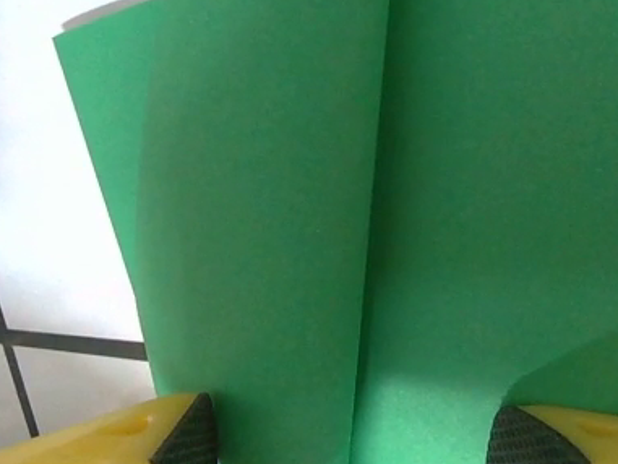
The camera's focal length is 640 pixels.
From where this photo was taken, how far away is the paper near (550,114)? Answer in a sentence.
I'd estimate 0.072 meters.
If I'm looking through this camera, how far away is the spot at pixel (83,36)? Tell me briefly.
Somewhere near 0.107 meters.
how far away is the spot at pixel (463,193) from the camera in this shot
Tell me briefly.
Estimated at 0.080 meters.
Compared with the spot at pixel (38,64), is the spot at pixel (404,237) farther from the camera?
no
